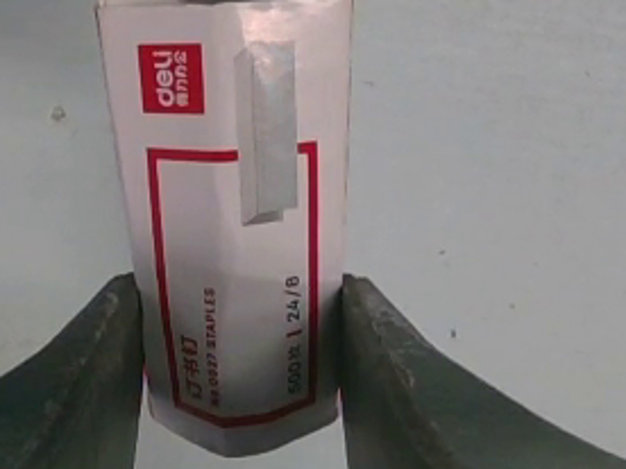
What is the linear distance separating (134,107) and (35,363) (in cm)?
4.0

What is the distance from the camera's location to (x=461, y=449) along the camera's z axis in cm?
9.1

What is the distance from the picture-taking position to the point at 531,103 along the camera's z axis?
24.1 cm

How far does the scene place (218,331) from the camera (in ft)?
0.451

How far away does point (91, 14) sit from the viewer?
242mm

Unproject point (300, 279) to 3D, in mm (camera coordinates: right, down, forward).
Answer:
(-2, 7, 138)

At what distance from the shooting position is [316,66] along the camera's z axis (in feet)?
0.425

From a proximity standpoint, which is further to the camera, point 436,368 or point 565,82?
point 565,82

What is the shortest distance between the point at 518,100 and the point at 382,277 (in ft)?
0.199

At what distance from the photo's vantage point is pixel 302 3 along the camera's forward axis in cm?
12.6

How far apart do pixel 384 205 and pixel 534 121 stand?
0.046 m

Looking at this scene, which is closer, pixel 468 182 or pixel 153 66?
pixel 153 66

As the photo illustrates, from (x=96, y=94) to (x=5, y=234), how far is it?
0.160ft

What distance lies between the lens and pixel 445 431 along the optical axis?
0.096 m

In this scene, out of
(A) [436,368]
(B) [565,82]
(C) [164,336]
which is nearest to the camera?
(A) [436,368]

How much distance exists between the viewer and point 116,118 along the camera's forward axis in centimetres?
13.3

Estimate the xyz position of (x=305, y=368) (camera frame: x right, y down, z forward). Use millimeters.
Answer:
(-1, 21, 143)

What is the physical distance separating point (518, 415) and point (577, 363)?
0.157m

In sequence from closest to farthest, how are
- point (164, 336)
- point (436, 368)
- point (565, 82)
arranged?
point (436, 368), point (164, 336), point (565, 82)

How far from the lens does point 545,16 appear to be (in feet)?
0.778

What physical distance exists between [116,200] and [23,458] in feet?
0.552

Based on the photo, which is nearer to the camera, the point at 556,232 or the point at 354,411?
the point at 354,411

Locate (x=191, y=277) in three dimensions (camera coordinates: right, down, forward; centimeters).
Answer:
(-1.9, 0.6, 13.6)
